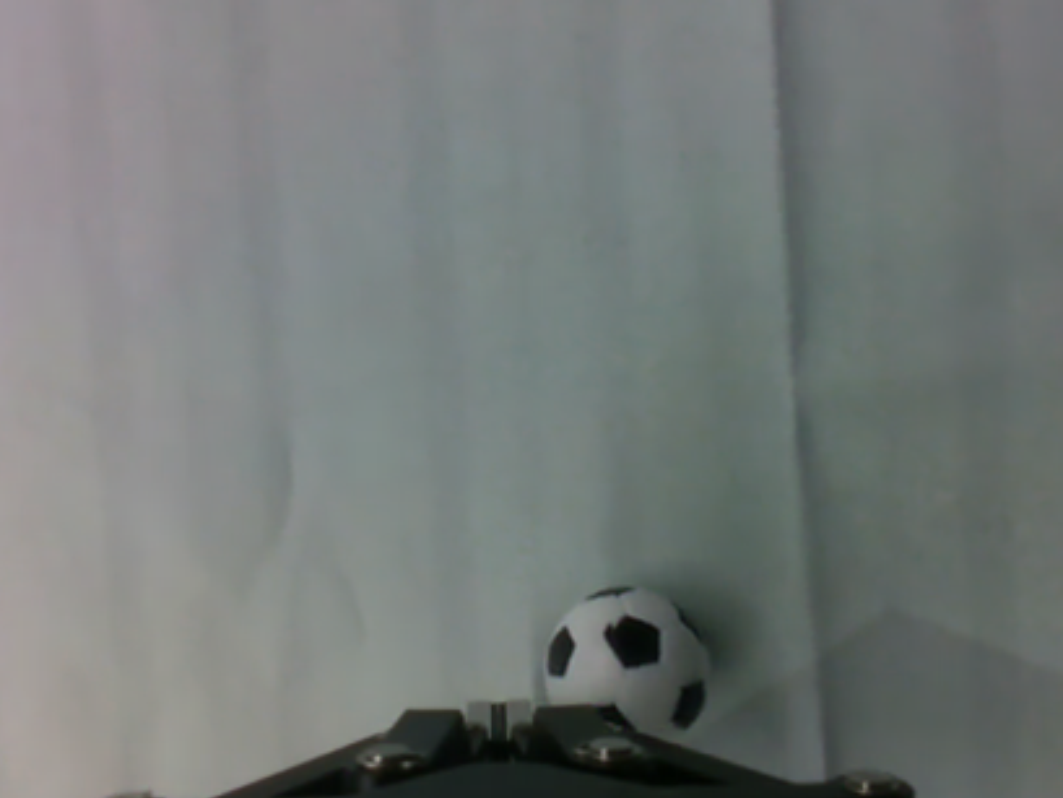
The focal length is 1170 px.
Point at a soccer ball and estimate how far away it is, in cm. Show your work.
Location: (625, 648)
Endpoints: (558, 632), (705, 683)
Size in pixels = √((705 - 558)² + (683 - 632)²) = 156 px
Physical size ≈ 3.2 cm
Depth = focal length × physical size / size in pixels = 1170 × 3.2 / 156 = 24.0 cm
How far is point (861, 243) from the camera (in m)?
0.253
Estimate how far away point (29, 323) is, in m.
0.276
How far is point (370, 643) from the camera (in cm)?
27.4
